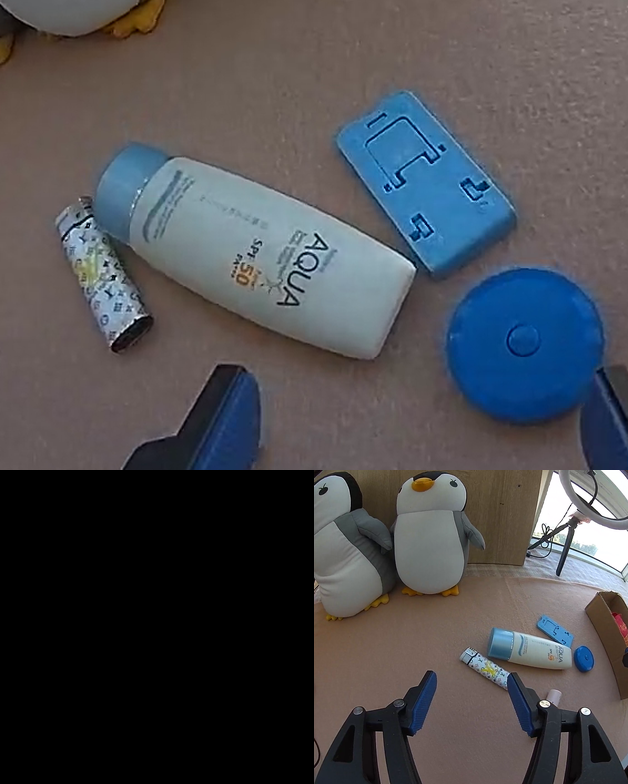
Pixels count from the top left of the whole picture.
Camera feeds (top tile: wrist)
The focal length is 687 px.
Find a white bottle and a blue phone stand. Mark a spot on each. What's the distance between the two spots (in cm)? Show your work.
White bottle: pixel (271, 267), depth ≈ 22.9 cm
Blue phone stand: pixel (426, 195), depth ≈ 24.6 cm
Offset across the image ≈ 5.8 cm
Depth offset = 24.6 - 22.9 = 1.7 cm
Distance = sqrt(offset across the image^2 + depth offset^2) = sqrt(5.8^2 + 1.7^2) = 6.0 cm
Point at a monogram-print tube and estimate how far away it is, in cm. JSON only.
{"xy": [104, 284], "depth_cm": 26.6}
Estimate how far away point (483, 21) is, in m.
0.285
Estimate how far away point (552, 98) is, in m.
0.258
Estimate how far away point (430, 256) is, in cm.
23.4
